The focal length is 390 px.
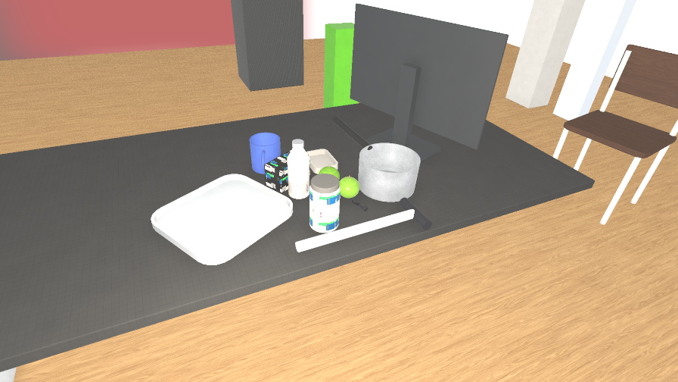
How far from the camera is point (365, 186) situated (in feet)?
3.540

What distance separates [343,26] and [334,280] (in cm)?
158.8

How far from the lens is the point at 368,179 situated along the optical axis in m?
1.056

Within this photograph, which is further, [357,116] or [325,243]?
[357,116]

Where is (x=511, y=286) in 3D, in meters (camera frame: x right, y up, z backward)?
(0.791, -0.440, -1.783)

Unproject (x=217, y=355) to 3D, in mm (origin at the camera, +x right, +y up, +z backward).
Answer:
(-452, -610, -1446)

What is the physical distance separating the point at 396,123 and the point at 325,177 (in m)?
0.475

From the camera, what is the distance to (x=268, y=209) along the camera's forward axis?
101.3cm

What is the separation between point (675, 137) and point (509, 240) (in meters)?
1.077

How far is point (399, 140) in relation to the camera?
130.0 cm

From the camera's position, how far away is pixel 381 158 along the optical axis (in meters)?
1.177

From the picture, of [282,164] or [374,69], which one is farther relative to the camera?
[374,69]

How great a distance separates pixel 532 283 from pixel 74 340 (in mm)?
1772

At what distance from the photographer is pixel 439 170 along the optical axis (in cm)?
121.6

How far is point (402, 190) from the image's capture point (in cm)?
105.4

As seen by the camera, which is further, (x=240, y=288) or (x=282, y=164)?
(x=282, y=164)

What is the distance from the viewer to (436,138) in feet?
4.609
